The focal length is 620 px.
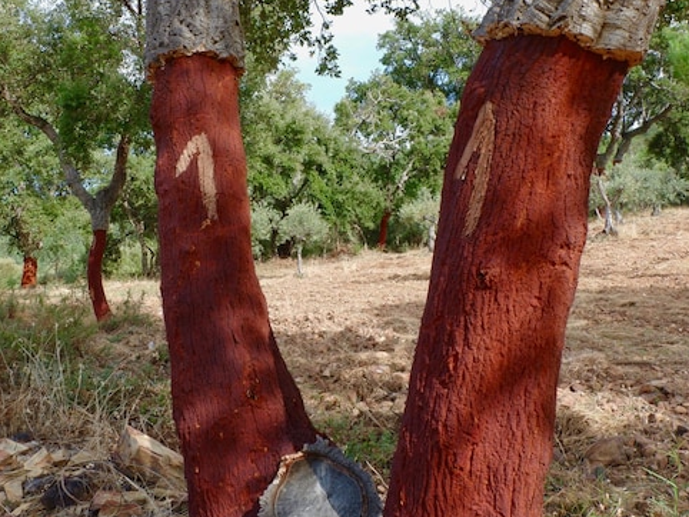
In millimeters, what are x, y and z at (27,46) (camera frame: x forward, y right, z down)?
(8598, -4531, -3036)

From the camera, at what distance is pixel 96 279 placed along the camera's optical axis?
7033mm

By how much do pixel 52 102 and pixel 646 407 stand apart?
9.02 meters

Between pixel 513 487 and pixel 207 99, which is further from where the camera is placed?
pixel 207 99

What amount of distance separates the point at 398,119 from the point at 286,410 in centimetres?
2385

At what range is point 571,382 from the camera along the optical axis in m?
4.13

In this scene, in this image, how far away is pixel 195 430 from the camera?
183 cm

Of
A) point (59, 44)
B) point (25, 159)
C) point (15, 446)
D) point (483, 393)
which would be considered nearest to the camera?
point (483, 393)

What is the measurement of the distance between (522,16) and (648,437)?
2.60m

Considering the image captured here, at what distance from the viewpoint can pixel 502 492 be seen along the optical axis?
134 cm

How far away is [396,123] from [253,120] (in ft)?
51.4

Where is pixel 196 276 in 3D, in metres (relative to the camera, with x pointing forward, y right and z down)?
(1.90, -0.46, 0.05)

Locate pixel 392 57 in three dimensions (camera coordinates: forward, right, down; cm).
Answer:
(2852, 223, -937)

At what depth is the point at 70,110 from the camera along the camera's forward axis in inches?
290

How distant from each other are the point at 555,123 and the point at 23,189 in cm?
1786

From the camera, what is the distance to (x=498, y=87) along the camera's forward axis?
51.3 inches

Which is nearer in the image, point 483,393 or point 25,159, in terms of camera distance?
point 483,393

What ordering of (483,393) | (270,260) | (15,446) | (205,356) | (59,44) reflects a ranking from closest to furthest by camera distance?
(483,393), (205,356), (15,446), (59,44), (270,260)

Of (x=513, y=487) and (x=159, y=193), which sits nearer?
(x=513, y=487)

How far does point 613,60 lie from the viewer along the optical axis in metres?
1.30

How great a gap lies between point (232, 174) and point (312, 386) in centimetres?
250

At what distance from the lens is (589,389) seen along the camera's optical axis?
3.94m

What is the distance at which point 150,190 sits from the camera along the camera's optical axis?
18468 millimetres
